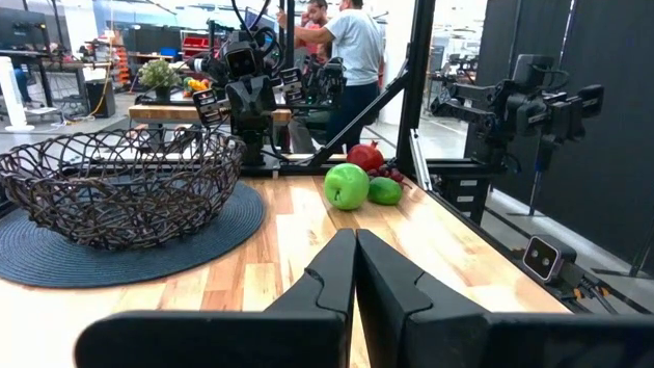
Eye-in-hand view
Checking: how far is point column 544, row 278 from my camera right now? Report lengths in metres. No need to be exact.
0.44 m
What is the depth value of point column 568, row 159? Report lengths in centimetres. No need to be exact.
233 cm
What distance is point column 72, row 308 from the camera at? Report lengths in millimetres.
336 mm
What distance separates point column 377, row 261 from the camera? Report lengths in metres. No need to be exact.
0.08 m
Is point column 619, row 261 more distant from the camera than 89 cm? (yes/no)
yes
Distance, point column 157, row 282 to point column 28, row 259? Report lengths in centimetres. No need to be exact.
17 cm
